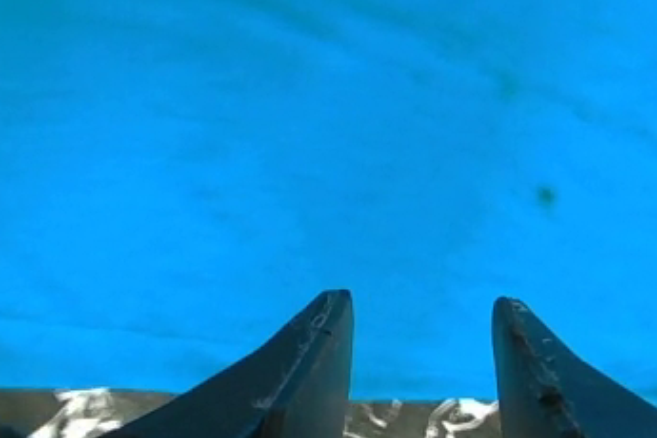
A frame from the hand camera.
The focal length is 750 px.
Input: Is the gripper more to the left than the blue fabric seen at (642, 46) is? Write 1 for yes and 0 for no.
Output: 1
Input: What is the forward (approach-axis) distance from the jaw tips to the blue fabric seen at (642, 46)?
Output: 13 cm.
